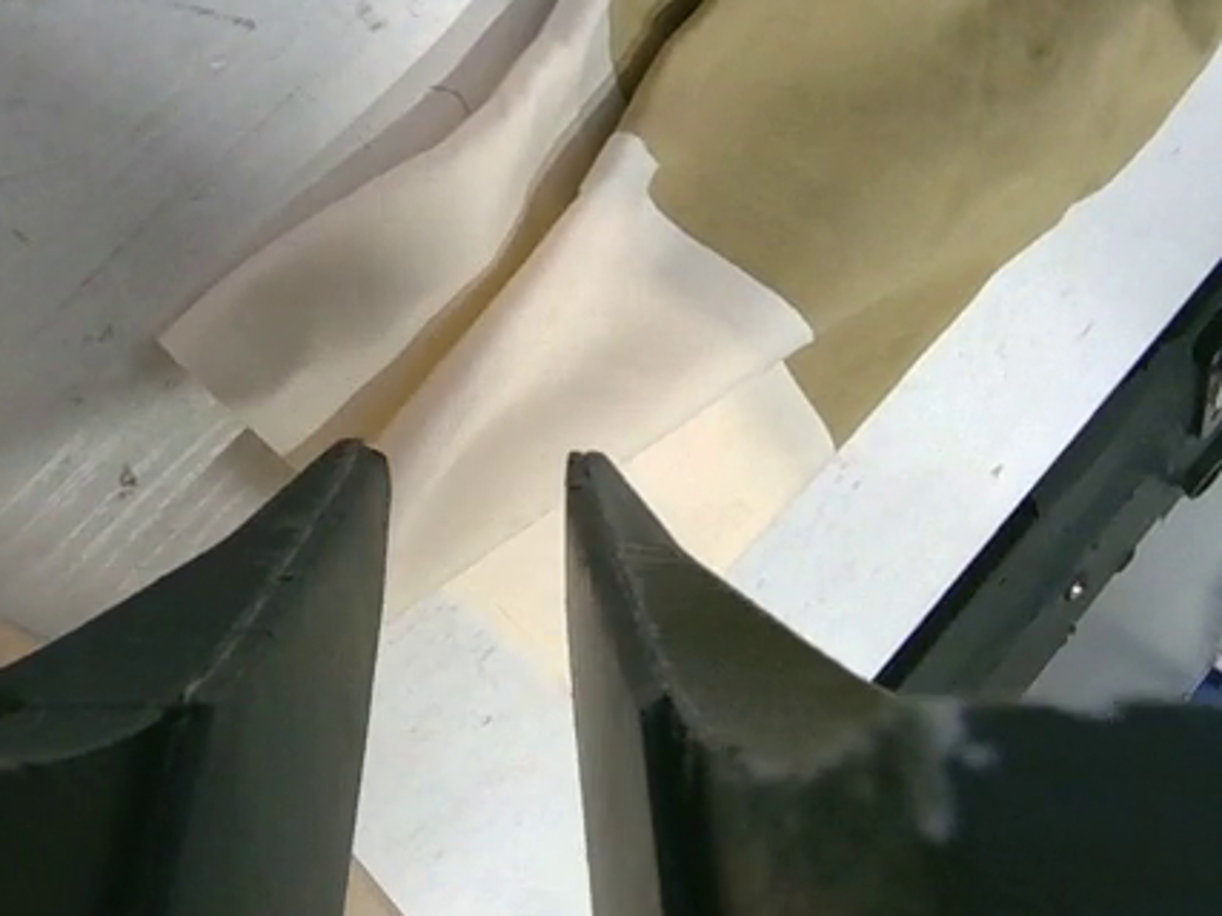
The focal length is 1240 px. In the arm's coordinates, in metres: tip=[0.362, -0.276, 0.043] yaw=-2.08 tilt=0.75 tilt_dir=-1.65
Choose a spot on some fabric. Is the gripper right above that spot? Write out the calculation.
Fabric: at (877, 50)
Where the gripper would land: (330, 356)
Error right in the image ≈ 0.104 m
Error up in the image ≈ 0.020 m
Image right, in the arm's axes = (cos(yaw), sin(yaw)) = (cos(-2.08), sin(-2.08)) = (-0.487, -0.873)
Image up, in the arm's axes = (-sin(yaw), cos(yaw)) = (0.873, -0.487)
Move = error right × image right + error up × image up = 0.104 × (-0.487, -0.873) + 0.020 × (0.873, -0.487) = (-0.033, -0.101) m
Goal = tip + move = (0.362, -0.276) + (-0.033, -0.101) = (0.329, -0.377) m
Distance to move = √((-0.033)² + (-0.101)²) = 0.106 m
Lined up (within 0.02 m)? 0.106 ≥ 0.02, so no
